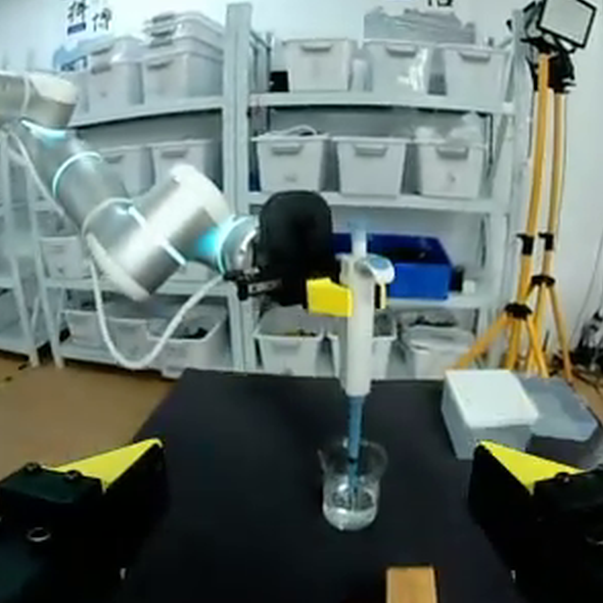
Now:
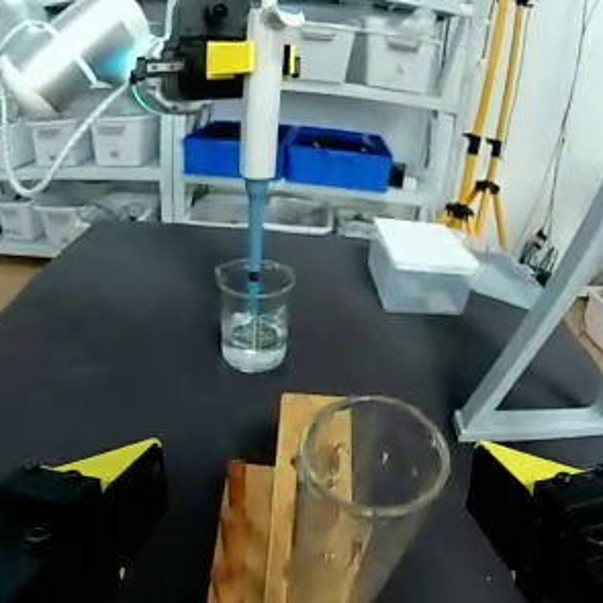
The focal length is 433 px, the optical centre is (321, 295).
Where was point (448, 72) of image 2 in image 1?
[497, 170]
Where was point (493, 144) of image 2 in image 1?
[545, 237]
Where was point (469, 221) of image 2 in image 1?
[527, 319]
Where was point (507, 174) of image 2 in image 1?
[561, 264]
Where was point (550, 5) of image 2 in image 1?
[585, 82]
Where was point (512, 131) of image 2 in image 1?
[562, 222]
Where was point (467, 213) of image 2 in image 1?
[525, 312]
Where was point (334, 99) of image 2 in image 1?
[391, 210]
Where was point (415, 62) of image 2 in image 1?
[466, 169]
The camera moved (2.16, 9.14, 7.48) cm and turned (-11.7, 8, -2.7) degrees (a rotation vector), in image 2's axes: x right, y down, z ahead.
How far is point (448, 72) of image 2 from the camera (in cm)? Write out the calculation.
Same point in image 1: (497, 170)
Lens distortion: too large to triangulate
Depth by eye ~ 177.0 cm
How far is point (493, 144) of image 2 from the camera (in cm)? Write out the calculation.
Same point in image 1: (545, 237)
Lens distortion: too large to triangulate
Depth by eye ~ 172.9 cm
